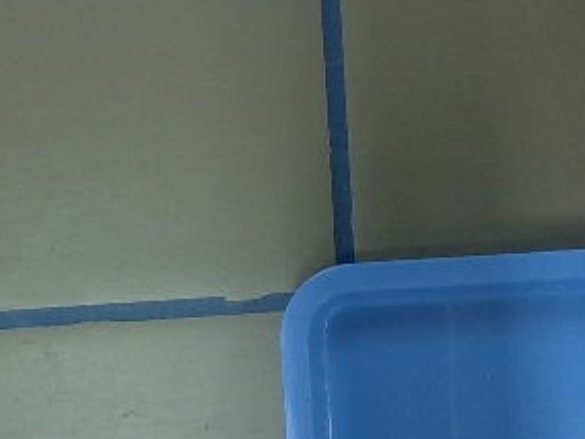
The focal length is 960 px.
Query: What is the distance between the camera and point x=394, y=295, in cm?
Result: It's 48.7 centimetres away.
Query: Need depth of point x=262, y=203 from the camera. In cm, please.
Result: Roughly 50.0 centimetres from the viewpoint.
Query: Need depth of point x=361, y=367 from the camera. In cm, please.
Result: Roughly 50.0 centimetres from the viewpoint.
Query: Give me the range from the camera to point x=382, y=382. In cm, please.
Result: Approximately 50.0 centimetres.
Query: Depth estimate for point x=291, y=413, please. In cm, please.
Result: It's about 47.1 centimetres away.
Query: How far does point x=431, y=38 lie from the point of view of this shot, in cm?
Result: About 50.3 centimetres.
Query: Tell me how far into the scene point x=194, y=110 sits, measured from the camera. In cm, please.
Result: About 49.9 centimetres.
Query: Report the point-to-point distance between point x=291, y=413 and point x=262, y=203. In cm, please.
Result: It comes to 11.0 centimetres.
